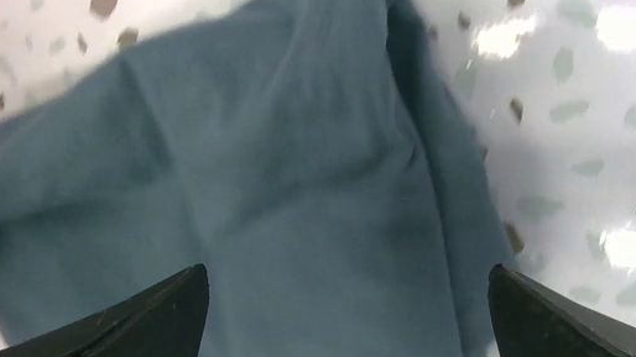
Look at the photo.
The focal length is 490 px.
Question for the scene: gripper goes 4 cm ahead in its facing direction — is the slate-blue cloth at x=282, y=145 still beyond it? yes
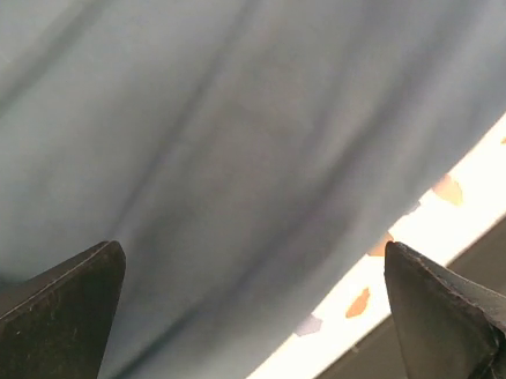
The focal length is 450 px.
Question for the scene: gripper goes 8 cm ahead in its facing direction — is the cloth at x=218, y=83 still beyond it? no
